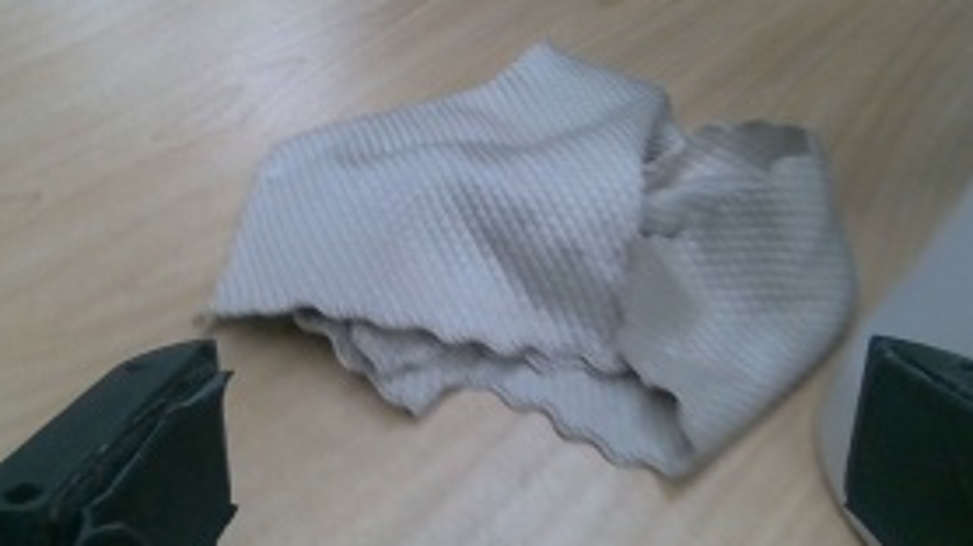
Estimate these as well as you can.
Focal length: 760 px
Question: In this picture, how far from the camera is the white quilted cloth at [530, 246] (centimeters)?
Answer: 19.4 cm

Question: Estimate the white quilted cloth at [530, 246]'s real width, not how big it looks in the image. Give it in centimeters.
Answer: 16.2 cm

